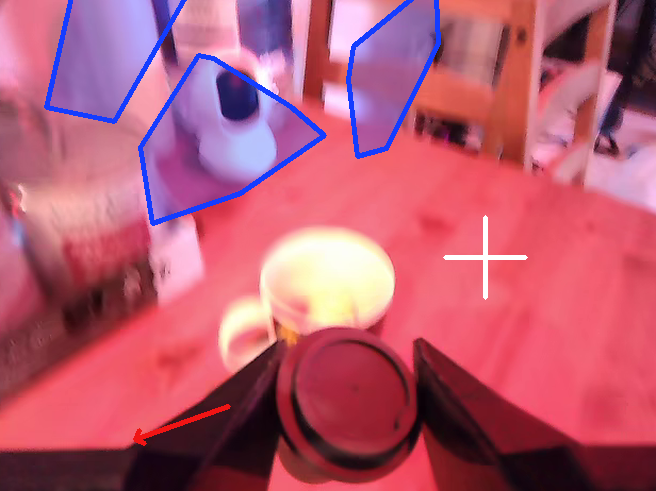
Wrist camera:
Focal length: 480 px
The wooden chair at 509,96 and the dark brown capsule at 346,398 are 54.9 centimetres apart.
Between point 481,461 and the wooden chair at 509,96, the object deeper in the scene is the wooden chair at 509,96.
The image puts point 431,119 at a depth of 113.5 centimetres.
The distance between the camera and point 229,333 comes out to 28.0 centimetres.
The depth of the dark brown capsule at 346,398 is 10.2 centimetres.
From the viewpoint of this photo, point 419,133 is 116.7 centimetres away.
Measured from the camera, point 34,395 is 31.4 centimetres away.
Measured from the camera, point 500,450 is 7.4 centimetres away.
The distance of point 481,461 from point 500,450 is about 0.6 centimetres.
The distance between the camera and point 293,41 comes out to 57.0 centimetres.
